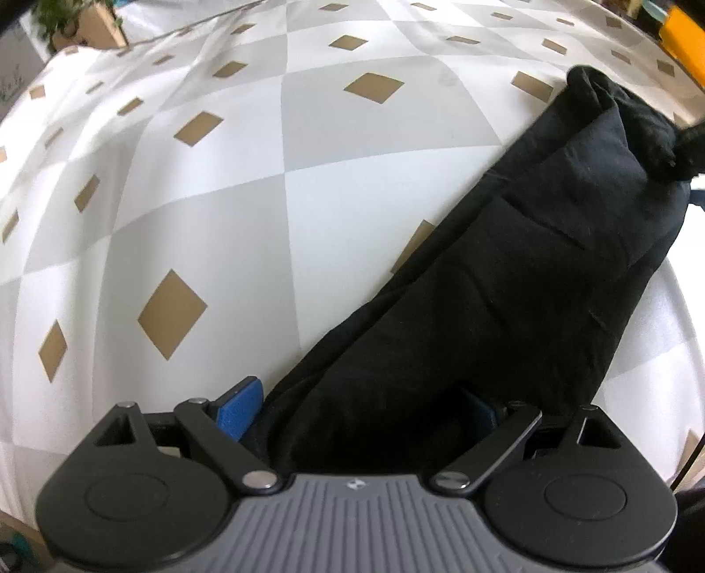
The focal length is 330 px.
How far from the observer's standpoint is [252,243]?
0.662 ft

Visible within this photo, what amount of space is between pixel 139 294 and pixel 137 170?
0.149 metres

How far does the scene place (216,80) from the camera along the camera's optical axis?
13.34 inches

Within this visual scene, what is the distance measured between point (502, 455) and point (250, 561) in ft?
0.195

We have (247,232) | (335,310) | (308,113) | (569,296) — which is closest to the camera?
(569,296)

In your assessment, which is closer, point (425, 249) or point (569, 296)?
point (569, 296)

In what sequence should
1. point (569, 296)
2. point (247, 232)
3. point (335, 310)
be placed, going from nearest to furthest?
point (569, 296) → point (335, 310) → point (247, 232)

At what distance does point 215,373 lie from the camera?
6.81 inches

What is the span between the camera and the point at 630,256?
0.464ft

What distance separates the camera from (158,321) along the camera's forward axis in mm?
187

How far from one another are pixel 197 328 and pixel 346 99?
0.734 ft

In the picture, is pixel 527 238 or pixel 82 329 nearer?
pixel 527 238

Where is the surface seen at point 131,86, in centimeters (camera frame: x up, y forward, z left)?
(38.3, 37.4, 39.1)

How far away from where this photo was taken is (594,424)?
0.076 meters

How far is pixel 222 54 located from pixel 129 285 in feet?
1.410

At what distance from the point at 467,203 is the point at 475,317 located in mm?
88

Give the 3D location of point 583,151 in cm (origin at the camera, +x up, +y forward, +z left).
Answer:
(10.0, 15.8, -14.9)

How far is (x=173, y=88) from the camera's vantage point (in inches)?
13.90

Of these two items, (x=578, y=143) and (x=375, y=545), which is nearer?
(x=375, y=545)

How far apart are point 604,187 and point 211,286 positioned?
255 millimetres

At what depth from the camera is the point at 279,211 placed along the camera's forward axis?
0.210 meters

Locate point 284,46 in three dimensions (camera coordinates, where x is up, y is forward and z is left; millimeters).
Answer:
(377, 360, 102)

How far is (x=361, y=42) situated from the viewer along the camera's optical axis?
345 mm
